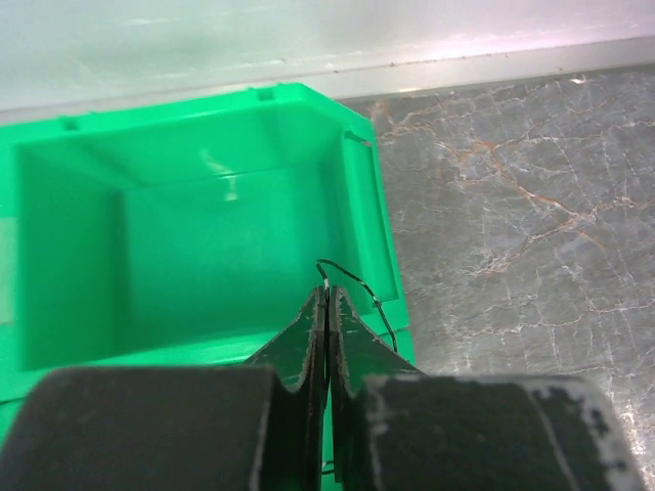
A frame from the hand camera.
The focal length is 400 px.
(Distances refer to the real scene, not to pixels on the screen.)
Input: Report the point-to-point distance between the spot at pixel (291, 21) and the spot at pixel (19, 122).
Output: 200 mm
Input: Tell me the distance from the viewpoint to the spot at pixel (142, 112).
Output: 192 mm
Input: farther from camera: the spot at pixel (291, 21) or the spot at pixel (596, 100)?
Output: the spot at pixel (596, 100)
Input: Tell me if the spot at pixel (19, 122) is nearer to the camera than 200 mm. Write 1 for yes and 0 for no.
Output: 0
